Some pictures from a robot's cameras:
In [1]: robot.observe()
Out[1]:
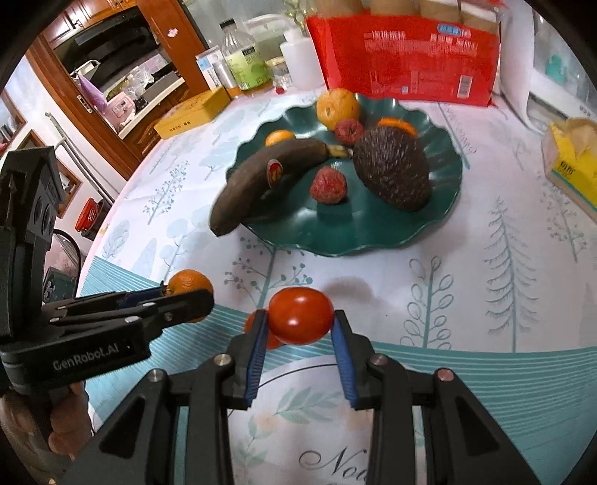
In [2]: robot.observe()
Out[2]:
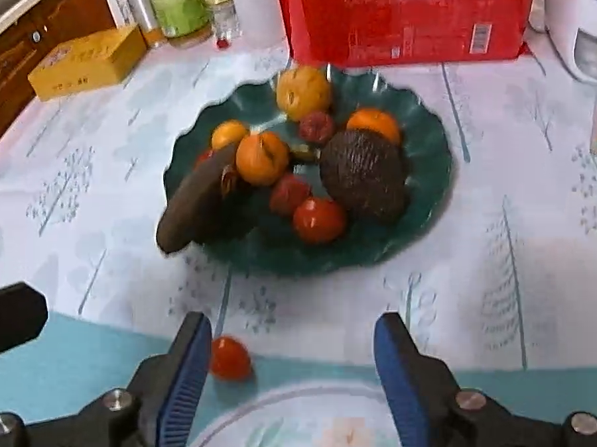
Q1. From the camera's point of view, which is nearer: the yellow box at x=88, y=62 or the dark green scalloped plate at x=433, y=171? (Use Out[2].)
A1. the dark green scalloped plate

